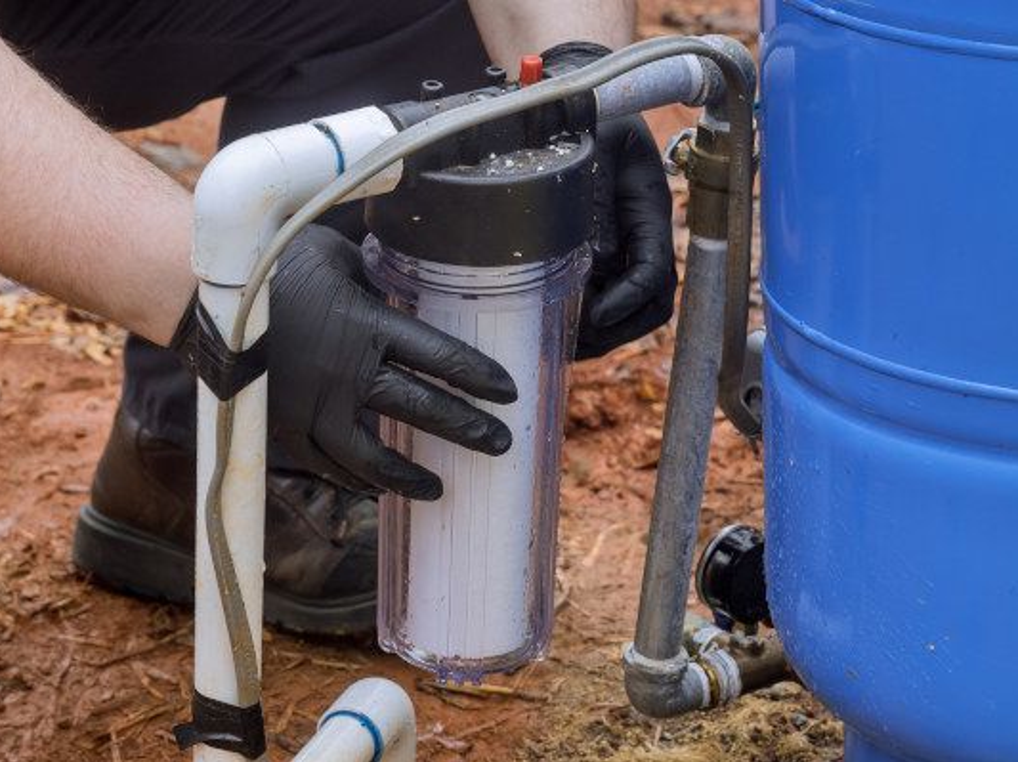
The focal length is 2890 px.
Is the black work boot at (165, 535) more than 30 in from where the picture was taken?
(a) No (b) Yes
(b) Yes
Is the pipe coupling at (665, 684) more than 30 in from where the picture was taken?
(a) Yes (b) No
(a) Yes
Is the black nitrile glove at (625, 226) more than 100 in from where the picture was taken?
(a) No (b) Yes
(a) No
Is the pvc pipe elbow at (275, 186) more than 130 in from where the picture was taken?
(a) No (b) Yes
(a) No
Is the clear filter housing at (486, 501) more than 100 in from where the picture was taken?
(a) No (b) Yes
(a) No
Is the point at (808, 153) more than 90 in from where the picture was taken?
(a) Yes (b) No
(b) No
